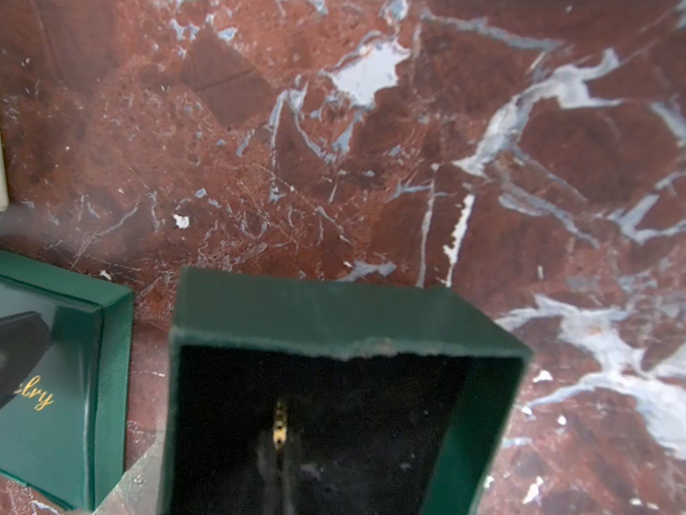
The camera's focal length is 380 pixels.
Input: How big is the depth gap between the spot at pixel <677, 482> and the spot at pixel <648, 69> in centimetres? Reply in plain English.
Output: The spot at pixel <677, 482> is farther by 2.5 centimeters.
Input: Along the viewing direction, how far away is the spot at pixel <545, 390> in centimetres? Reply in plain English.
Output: Approximately 13.0 centimeters.
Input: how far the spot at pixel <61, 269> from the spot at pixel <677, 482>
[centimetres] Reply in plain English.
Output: Close to 21.5 centimeters.
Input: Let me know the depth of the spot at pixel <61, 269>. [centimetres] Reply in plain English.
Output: Roughly 13.7 centimeters.
